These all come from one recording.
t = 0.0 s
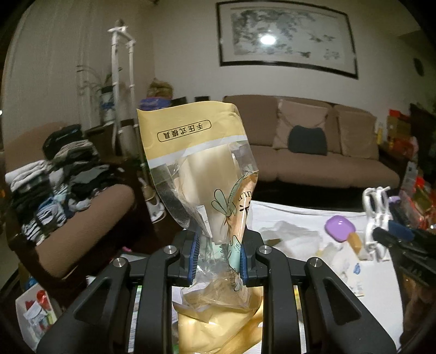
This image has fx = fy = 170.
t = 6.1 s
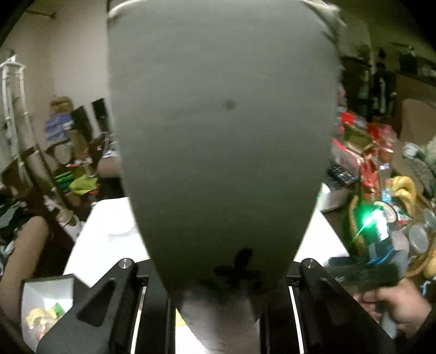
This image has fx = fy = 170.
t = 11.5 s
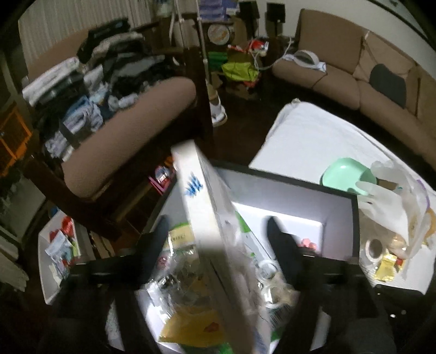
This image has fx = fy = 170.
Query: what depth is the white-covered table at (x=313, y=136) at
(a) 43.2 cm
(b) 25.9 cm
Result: a
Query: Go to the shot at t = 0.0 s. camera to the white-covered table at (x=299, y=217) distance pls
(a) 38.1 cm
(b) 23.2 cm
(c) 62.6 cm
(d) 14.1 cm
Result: c
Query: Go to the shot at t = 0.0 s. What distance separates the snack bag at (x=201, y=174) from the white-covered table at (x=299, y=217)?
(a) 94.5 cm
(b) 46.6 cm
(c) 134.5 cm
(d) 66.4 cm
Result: d
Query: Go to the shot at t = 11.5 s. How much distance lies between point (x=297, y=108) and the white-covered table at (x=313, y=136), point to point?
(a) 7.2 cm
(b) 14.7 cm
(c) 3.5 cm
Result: b
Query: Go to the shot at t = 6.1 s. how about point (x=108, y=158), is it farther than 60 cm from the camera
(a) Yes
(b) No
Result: a
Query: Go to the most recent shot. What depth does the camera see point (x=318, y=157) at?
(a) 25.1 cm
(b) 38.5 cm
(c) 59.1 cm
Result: b
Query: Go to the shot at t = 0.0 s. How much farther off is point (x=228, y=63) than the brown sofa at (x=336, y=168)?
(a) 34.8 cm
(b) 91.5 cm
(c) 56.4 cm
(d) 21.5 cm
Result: c
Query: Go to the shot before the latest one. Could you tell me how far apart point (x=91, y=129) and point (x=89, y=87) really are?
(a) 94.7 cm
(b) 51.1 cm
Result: b
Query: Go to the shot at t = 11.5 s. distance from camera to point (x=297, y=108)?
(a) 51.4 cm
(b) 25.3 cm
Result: a
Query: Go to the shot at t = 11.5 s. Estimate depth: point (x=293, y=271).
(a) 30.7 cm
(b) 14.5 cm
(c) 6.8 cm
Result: c
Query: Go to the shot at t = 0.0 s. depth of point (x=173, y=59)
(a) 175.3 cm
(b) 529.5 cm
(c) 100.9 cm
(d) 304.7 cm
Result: a
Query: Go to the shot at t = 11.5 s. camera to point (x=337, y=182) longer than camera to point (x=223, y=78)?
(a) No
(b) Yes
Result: a
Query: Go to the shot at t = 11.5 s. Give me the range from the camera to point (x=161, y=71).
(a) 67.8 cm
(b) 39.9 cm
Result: a
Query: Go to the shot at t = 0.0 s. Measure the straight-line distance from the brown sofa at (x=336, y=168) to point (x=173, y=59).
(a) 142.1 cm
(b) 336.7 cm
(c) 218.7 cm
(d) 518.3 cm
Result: c
